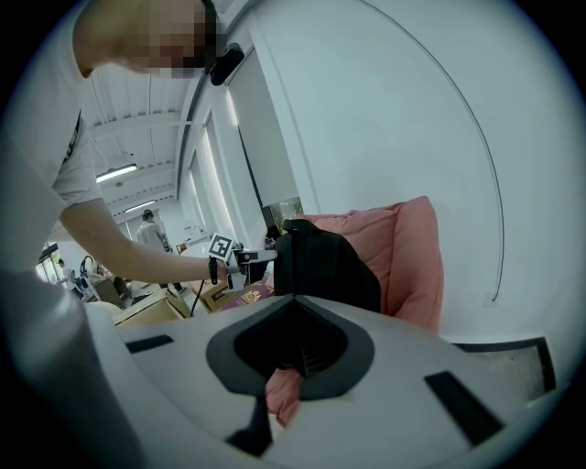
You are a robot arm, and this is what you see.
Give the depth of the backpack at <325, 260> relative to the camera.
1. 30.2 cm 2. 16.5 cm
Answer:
1
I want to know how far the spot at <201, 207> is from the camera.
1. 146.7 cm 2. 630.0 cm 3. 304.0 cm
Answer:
3
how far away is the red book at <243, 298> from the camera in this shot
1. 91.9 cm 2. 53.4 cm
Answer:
2
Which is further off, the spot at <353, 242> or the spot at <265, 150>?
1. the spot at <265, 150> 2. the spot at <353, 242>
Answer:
1
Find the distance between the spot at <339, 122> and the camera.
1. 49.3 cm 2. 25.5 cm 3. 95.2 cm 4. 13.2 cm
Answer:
1
